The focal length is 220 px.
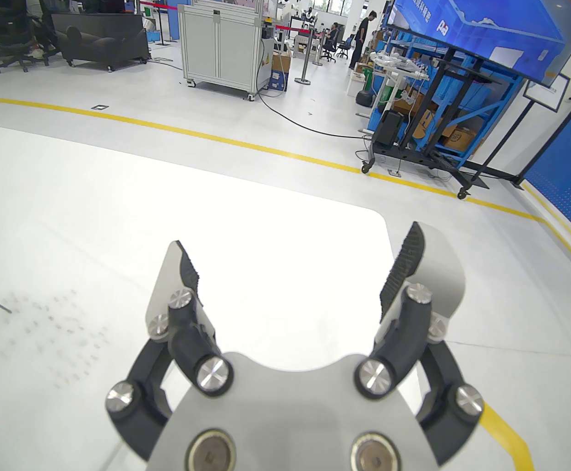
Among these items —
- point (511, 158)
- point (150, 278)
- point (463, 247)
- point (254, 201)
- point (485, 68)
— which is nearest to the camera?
point (150, 278)

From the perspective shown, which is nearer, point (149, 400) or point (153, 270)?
point (149, 400)

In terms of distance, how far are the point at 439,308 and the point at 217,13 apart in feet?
11.294

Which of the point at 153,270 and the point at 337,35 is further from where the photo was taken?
the point at 337,35

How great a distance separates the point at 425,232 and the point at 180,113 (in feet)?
8.764

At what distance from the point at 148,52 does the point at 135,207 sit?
4.389 metres

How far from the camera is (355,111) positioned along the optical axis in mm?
3109

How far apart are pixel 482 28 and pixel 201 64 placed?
2.867 metres

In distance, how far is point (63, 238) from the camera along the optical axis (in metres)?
0.288

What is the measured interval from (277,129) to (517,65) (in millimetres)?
1926

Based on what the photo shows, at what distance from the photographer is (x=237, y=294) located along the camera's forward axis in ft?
0.923

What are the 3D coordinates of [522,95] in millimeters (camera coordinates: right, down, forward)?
(2174, -1274, 1741)

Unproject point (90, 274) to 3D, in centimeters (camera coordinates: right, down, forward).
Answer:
(-24.2, 4.9, 26.3)

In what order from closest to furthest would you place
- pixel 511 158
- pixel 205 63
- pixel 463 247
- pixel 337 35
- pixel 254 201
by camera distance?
pixel 254 201 < pixel 463 247 < pixel 511 158 < pixel 205 63 < pixel 337 35

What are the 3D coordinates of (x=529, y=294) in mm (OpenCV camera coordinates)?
(1482, 363, 1220)

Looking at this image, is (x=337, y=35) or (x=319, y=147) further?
(x=337, y=35)

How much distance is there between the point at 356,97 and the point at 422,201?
2.813 m

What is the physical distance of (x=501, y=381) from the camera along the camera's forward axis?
0.877m

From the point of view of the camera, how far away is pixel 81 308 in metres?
0.236

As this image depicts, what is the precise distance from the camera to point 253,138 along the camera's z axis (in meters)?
2.048

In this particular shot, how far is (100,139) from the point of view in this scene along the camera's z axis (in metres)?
1.652

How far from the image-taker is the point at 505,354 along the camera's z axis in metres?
0.959

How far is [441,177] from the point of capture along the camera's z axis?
80.71 inches
